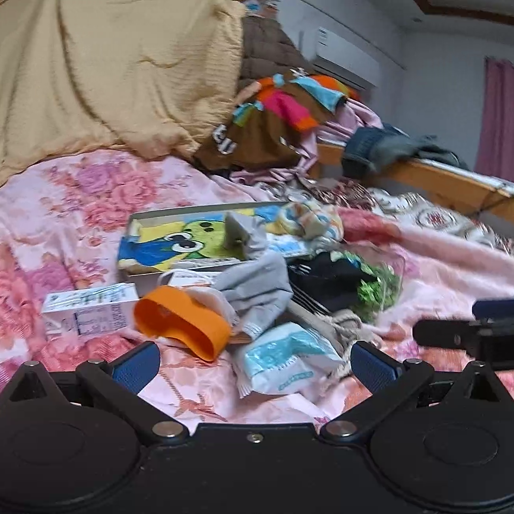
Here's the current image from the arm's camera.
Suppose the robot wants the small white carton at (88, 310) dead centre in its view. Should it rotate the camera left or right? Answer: Left
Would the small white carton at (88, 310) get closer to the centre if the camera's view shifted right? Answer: No
